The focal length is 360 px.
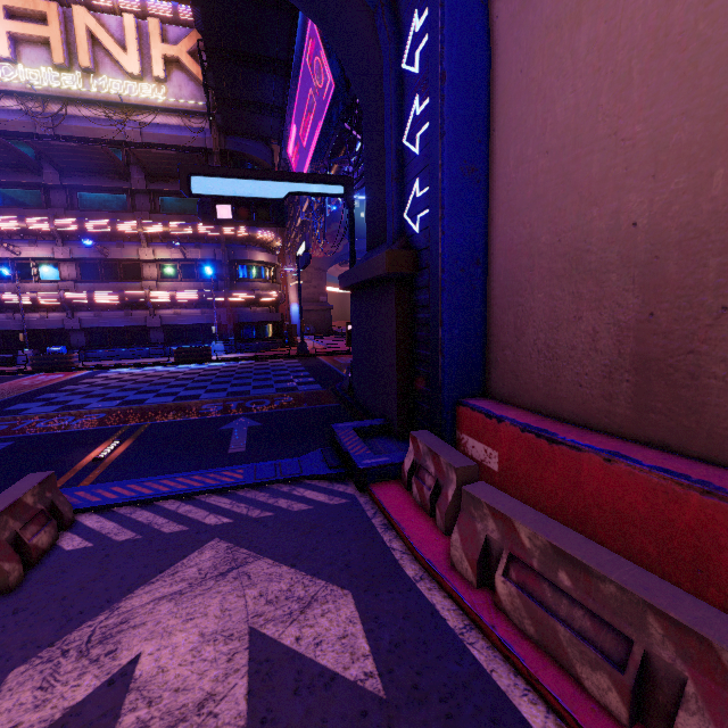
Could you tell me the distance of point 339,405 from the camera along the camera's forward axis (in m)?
11.8

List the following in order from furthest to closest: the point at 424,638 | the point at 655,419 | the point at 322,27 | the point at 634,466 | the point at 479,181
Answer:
the point at 322,27 → the point at 479,181 → the point at 655,419 → the point at 634,466 → the point at 424,638

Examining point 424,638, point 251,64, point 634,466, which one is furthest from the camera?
point 251,64

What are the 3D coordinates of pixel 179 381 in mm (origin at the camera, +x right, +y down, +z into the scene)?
(-8704, 830, 17141)

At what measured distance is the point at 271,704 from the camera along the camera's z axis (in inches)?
109

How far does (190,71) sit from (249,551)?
99.5ft

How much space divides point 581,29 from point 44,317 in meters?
31.4

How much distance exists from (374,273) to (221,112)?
74.8 feet

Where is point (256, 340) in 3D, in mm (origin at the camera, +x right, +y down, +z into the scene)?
(-8656, -1878, 29312)

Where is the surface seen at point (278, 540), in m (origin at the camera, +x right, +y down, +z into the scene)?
(-1.13, 2.33, 4.79)

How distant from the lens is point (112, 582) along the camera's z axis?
4.11 meters

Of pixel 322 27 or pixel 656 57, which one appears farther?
pixel 322 27

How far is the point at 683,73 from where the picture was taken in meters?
3.43

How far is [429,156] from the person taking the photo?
5.98m

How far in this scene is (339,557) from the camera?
4422mm

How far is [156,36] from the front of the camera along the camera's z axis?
22906mm

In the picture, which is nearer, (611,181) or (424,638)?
(424,638)

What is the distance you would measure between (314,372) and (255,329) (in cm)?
1287

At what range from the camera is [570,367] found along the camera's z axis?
186 inches

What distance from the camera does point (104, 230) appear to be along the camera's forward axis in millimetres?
24297

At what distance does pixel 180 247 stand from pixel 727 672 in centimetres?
2844

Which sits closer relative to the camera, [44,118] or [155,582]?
[155,582]

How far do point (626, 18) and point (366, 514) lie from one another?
6.62 m
